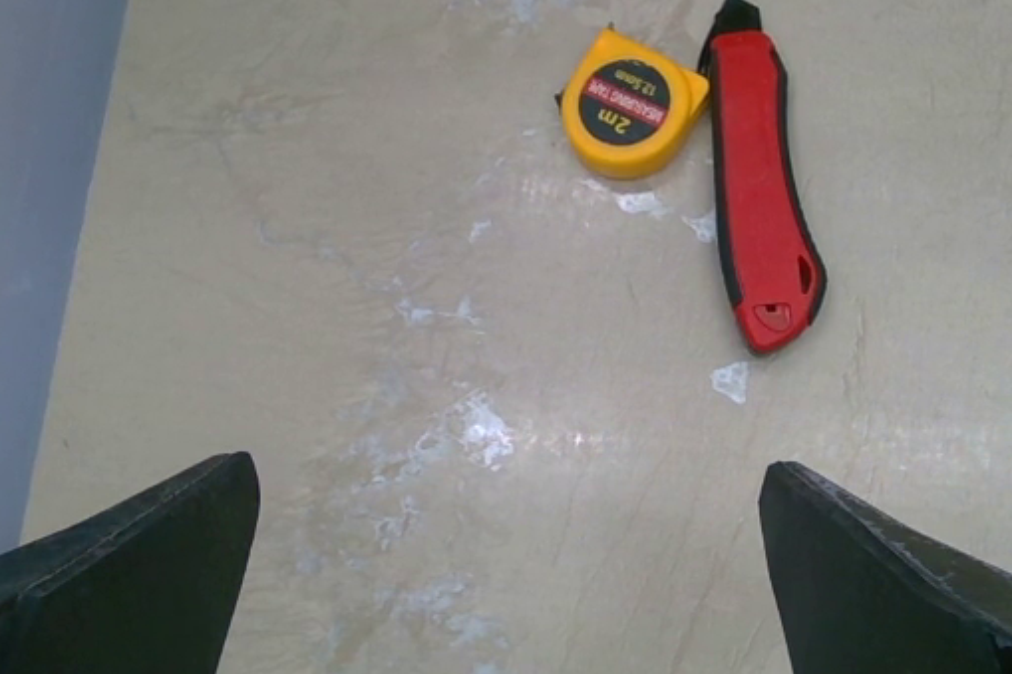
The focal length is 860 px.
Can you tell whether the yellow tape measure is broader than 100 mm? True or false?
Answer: false
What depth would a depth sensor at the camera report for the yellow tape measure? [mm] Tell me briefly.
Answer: About 374 mm.
